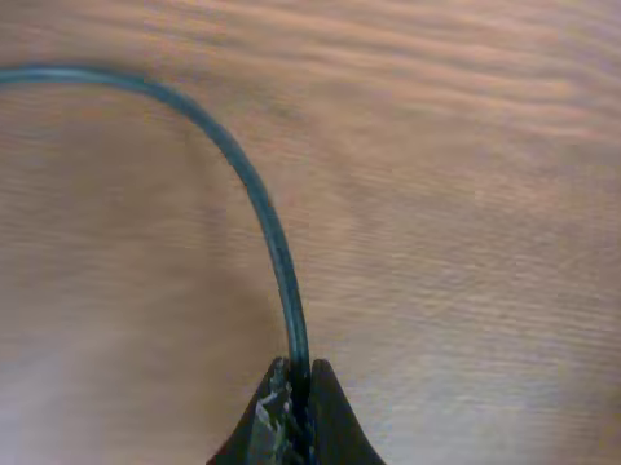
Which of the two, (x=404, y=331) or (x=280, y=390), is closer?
(x=280, y=390)

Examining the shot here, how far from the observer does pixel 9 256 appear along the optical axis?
0.354 feet

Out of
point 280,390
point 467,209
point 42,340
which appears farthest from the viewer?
point 467,209

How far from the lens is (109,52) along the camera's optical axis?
119mm

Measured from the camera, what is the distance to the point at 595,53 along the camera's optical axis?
141 mm

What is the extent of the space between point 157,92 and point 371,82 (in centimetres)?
6.3

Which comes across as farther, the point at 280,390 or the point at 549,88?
the point at 549,88

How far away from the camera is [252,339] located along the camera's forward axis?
113 millimetres

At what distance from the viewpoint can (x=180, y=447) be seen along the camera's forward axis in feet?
0.351

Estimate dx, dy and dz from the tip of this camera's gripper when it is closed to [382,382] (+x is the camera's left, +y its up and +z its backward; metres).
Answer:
(-0.021, -0.008, -0.021)

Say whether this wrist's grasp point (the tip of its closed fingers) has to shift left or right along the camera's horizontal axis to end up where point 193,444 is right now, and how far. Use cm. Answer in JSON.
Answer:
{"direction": "left", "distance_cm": 2.9}

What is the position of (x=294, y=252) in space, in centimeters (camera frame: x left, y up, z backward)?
(0.5, -0.6, -11.8)

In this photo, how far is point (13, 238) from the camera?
10.9 centimetres

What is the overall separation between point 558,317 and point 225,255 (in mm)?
100

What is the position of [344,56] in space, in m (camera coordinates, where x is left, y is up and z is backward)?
(-0.010, 0.054, -0.129)

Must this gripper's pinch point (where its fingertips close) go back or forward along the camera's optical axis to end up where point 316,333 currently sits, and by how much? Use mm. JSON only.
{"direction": "forward", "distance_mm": 21}

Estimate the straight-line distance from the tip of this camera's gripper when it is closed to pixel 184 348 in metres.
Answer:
0.036

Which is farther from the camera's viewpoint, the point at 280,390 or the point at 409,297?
the point at 409,297

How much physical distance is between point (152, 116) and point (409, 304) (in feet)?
0.297

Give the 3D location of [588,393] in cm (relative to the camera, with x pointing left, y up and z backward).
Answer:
(-8.3, -4.8, -12.4)

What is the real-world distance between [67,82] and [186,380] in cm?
8.9

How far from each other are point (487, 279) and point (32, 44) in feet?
0.481

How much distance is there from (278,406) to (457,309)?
7.1 cm

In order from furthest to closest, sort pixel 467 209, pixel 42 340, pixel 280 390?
pixel 467 209 → pixel 42 340 → pixel 280 390

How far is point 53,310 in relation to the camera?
108 millimetres

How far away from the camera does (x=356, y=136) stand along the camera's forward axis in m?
0.125

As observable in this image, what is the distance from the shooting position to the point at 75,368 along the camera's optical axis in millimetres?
106
